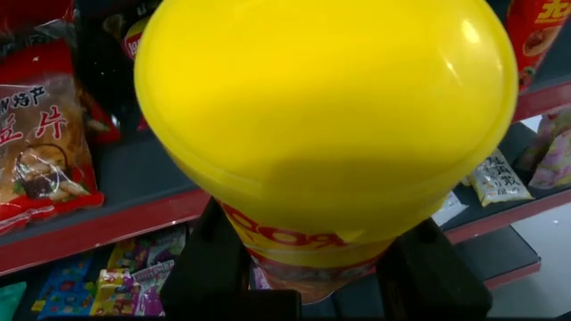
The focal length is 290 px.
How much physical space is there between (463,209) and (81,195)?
83.6 centimetres

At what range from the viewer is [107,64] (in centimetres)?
53.2

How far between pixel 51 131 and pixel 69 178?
0.250 feet

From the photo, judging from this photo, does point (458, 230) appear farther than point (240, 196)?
Yes

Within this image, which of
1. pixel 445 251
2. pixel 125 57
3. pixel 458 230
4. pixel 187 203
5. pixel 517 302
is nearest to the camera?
pixel 445 251

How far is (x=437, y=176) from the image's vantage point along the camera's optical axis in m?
0.047

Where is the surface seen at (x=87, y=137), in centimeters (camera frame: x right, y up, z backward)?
(-33.5, 4.7, -50.1)

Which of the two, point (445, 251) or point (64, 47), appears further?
point (64, 47)

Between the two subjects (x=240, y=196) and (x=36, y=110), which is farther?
(x=36, y=110)

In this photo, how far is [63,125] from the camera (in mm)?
421

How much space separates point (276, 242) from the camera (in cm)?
6.3

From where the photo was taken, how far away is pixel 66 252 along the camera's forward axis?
1.333 ft

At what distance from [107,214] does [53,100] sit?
19.2 centimetres

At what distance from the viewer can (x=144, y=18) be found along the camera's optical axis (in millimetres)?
476

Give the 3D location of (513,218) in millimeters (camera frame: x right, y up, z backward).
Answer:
(619, -145, -789)

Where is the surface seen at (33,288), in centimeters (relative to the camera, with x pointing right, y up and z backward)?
(-70.9, -34.9, -83.4)

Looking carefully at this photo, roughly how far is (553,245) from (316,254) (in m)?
1.583

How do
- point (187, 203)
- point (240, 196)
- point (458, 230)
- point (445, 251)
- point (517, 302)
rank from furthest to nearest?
point (517, 302)
point (458, 230)
point (187, 203)
point (445, 251)
point (240, 196)

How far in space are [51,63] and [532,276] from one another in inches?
62.78

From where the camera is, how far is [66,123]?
1.392 ft

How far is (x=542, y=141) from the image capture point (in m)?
0.734

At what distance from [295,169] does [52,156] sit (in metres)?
0.477

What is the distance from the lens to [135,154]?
0.473 metres
